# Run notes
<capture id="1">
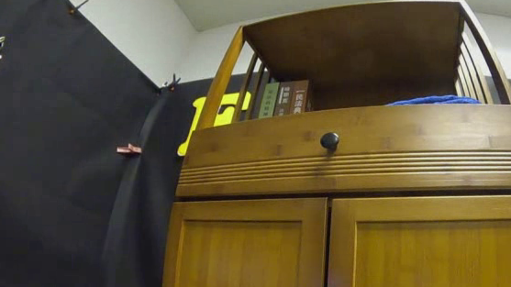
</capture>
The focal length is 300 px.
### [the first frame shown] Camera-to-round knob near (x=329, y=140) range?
40.1 cm, roughly.

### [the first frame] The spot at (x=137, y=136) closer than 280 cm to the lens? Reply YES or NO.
YES

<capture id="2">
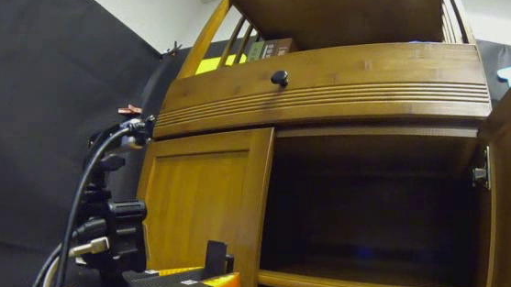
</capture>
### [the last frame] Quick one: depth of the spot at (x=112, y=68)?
Approximately 119.8 cm.

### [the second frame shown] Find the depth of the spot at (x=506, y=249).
Looks like 16.4 cm.

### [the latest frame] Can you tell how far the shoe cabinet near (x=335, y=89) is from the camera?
About 39.8 cm.

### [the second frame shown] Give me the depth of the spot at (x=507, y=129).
The spot at (x=507, y=129) sits about 19.5 cm away.

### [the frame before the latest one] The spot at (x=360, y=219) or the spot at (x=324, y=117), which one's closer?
The nearer one is the spot at (x=360, y=219).

